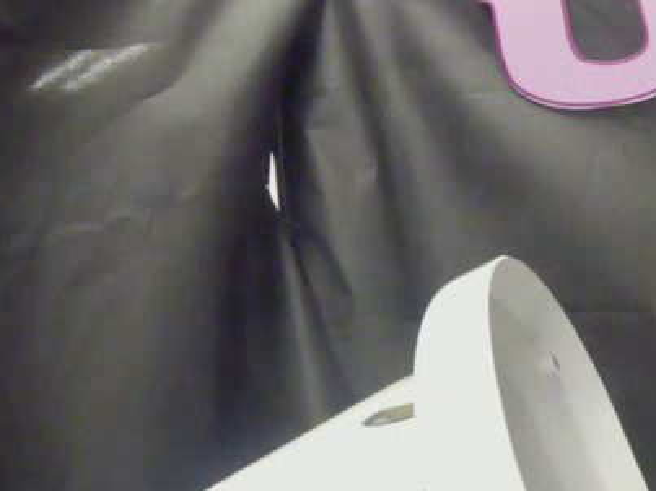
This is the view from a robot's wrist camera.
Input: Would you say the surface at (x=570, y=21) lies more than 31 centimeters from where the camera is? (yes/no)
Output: yes
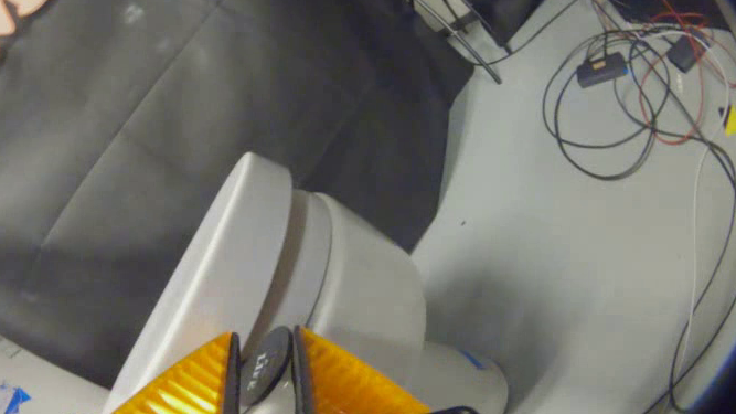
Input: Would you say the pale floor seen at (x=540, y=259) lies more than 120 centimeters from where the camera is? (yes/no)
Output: no
